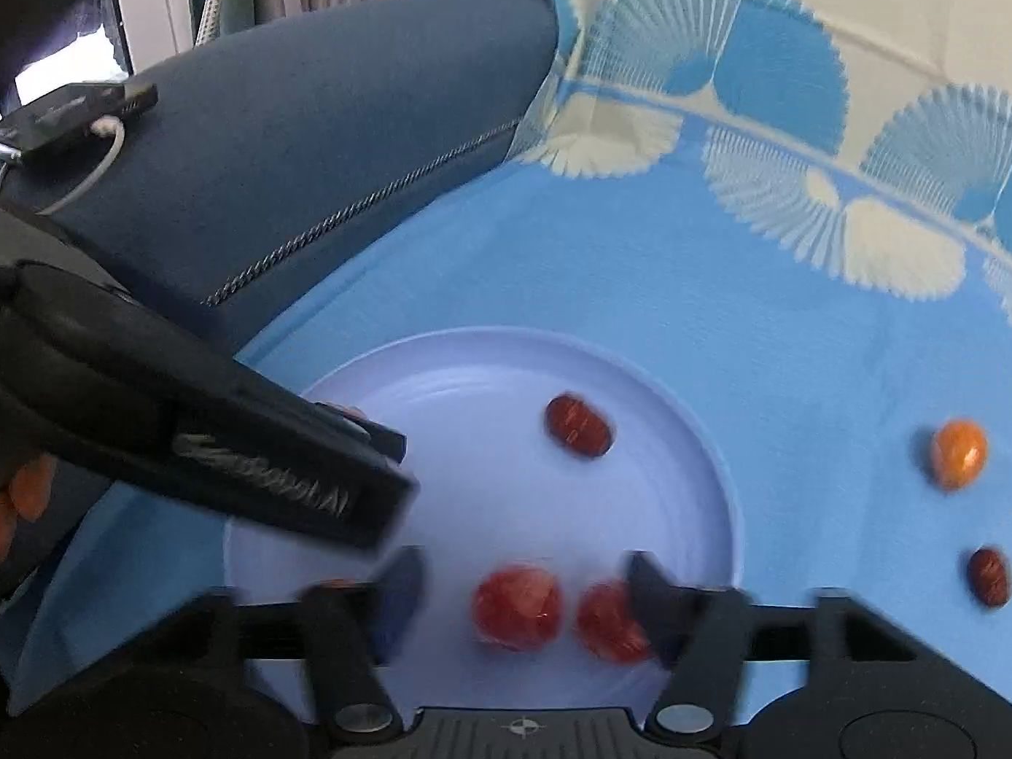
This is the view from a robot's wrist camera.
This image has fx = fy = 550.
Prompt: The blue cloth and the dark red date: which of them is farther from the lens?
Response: blue cloth

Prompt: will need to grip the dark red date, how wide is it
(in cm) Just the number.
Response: 2.3

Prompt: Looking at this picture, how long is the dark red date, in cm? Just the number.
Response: 3.5

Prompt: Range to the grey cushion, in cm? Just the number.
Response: 28.0

